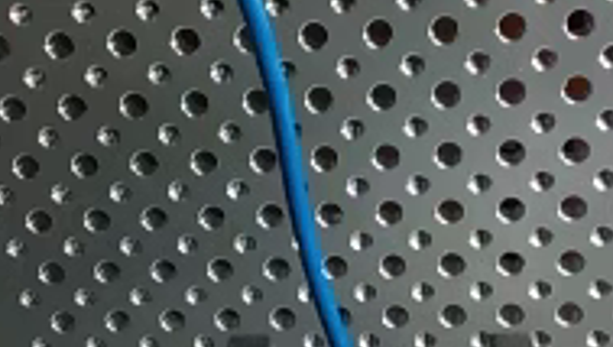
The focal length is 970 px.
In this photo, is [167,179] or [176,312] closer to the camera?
[167,179]

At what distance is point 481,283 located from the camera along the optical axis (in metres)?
0.331

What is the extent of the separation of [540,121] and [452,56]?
0.036 meters

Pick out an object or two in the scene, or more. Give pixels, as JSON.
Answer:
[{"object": "blue cable", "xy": [283, 128]}]

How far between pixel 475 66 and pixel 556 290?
8.2 centimetres

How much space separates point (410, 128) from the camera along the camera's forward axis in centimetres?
31.2

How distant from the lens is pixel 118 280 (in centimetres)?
34.4

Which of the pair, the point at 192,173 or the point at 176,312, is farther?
the point at 176,312

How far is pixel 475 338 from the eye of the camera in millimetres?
336

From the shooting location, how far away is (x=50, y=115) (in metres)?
0.324

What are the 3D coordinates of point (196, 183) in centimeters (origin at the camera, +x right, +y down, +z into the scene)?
(-3.6, 0.3, 32.6)

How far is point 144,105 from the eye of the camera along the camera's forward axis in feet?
1.059

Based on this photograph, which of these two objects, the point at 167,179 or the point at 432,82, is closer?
the point at 432,82

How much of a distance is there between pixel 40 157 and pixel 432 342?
0.486ft

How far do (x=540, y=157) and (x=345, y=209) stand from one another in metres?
0.065

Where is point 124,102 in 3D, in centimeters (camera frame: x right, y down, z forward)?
(-5.8, -2.3, 32.1)

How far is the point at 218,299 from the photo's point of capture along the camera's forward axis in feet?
1.122

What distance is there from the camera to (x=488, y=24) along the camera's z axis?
0.964 ft
